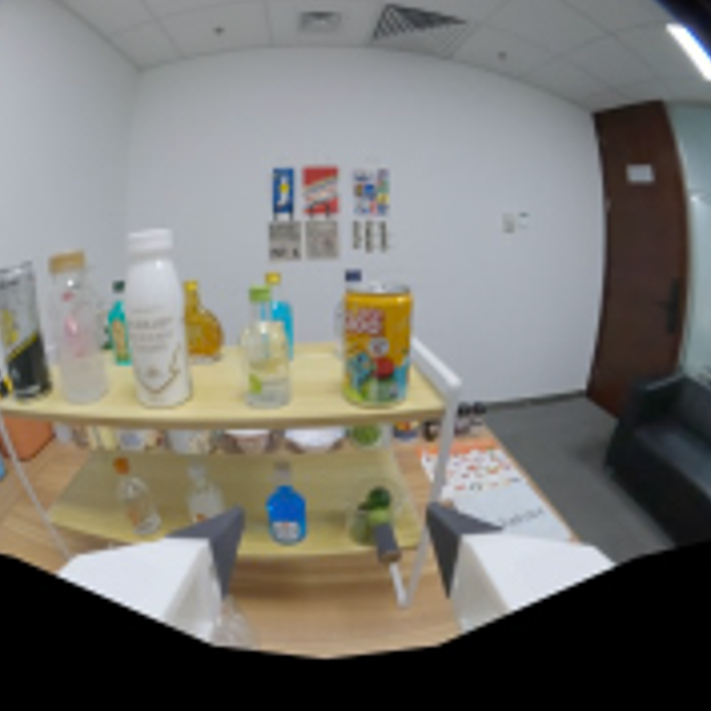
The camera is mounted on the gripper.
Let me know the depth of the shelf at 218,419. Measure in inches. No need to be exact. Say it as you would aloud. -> ten inches
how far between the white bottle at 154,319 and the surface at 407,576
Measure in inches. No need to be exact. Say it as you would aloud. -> nineteen inches
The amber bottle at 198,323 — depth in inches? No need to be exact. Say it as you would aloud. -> fourteen inches
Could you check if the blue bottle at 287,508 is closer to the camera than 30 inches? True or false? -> true
